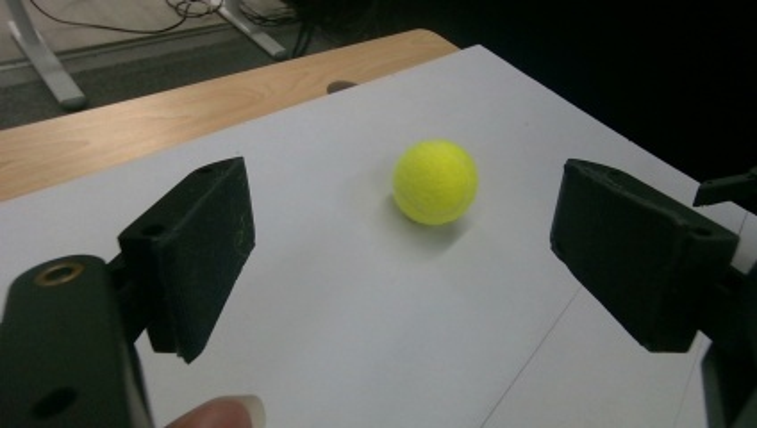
**Question:** Can I get the width of the fuzzy yellow-green tennis ball at pixel x=434, y=181? A rough figure will do.
**Answer:** 6 centimeters

**Question:** Give the depth of the fuzzy yellow-green tennis ball at pixel x=434, y=181 relative to the camera. A rough figure will do.
**Answer:** 27 centimeters

